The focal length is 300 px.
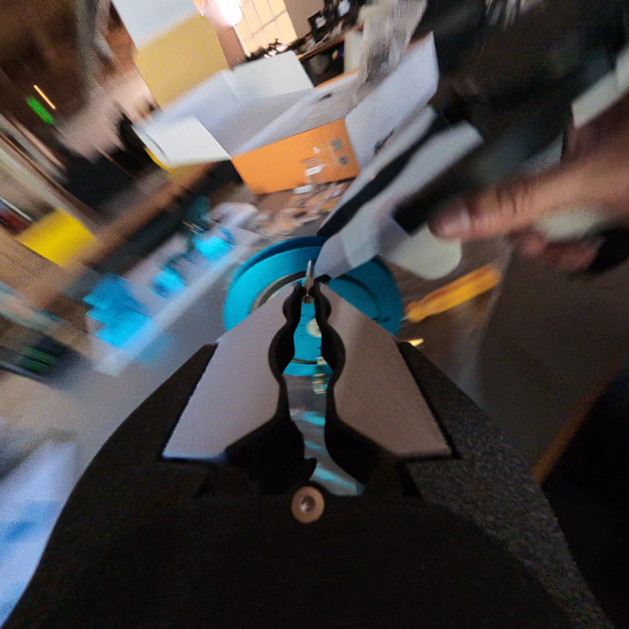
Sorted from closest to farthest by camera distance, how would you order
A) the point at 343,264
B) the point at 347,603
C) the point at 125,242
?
1. the point at 347,603
2. the point at 343,264
3. the point at 125,242

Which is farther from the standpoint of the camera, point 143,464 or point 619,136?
point 619,136

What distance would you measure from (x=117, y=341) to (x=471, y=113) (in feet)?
1.663

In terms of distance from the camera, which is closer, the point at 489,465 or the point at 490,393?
the point at 489,465

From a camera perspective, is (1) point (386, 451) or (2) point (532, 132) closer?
(1) point (386, 451)

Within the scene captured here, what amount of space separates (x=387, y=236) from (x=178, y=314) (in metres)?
0.393

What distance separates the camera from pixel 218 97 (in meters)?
0.844

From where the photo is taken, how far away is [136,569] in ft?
0.144

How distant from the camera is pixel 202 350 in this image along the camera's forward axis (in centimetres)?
9.0

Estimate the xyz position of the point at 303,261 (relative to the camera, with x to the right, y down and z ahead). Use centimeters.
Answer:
(-0.7, -3.0, 16.8)

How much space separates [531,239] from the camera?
15.8 cm

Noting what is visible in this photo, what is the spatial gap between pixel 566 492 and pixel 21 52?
774.5 cm

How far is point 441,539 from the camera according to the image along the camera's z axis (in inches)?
1.88

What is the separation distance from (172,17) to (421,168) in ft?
4.758

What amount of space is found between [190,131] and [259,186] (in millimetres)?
174

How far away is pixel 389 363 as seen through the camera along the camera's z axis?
0.088 m

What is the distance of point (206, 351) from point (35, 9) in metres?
7.686

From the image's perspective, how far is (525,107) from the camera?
93 mm

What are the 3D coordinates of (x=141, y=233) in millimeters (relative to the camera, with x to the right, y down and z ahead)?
(-738, -344, 1250)

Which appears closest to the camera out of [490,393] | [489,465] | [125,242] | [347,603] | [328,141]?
[347,603]

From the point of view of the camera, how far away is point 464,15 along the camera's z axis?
5.471 ft

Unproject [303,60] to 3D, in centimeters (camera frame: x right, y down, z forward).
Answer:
(-13.6, -300.5, 349.0)

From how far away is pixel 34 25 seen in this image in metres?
4.550
